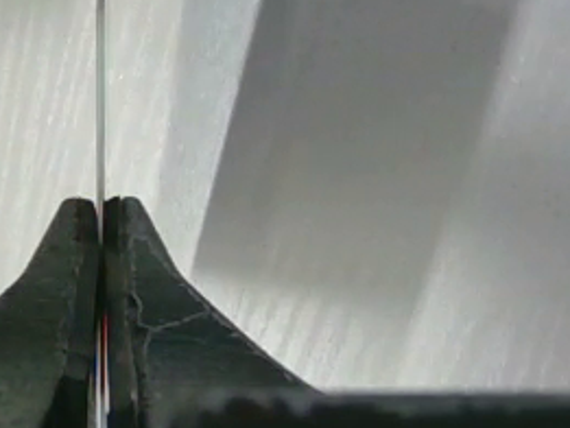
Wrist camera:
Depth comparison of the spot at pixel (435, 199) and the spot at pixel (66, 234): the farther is the spot at pixel (435, 199).
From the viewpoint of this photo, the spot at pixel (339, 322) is 19.7 centimetres away.
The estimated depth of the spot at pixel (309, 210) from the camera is 19.5 centimetres.
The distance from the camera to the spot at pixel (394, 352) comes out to 19.4 centimetres.
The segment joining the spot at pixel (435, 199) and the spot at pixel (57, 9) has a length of 9.6 centimetres.
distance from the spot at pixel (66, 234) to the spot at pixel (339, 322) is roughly 8.8 centimetres
